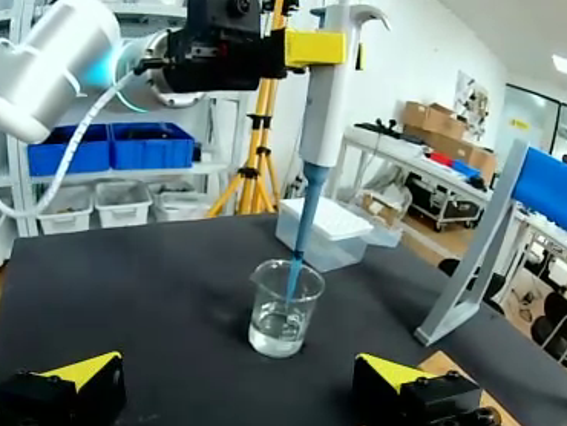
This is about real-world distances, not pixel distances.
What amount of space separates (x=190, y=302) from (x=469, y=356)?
37.0 cm

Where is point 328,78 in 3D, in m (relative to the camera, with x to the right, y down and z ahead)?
(0.033, -0.093, 0.210)

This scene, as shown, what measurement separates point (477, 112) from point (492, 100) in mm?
774

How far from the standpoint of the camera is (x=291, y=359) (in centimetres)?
30.7

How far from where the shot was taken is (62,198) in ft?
5.146

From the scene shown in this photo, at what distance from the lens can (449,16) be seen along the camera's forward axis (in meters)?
3.115

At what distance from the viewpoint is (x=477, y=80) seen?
12.886ft

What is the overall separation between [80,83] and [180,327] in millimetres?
296

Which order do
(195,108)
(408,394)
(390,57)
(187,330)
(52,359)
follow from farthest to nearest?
(390,57) → (195,108) → (187,330) → (52,359) → (408,394)

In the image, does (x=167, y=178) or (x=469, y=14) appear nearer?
(x=167, y=178)

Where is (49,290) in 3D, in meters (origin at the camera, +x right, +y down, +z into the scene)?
(-0.283, 0.090, 0.311)

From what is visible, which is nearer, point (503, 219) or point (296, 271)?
point (296, 271)

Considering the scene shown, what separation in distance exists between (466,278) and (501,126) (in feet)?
20.232

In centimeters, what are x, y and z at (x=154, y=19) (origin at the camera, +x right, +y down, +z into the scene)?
(-64.5, -106.2, 140.8)

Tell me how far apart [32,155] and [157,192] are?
2.862 feet

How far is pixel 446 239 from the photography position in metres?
2.950

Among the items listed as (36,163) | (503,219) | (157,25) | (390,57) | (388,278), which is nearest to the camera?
(503,219)

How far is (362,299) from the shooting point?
0.431 m

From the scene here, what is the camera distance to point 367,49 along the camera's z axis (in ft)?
8.794

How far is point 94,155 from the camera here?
4.344 feet

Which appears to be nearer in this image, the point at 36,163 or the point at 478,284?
the point at 478,284

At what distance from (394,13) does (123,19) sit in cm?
255.9

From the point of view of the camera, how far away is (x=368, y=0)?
8.092 ft
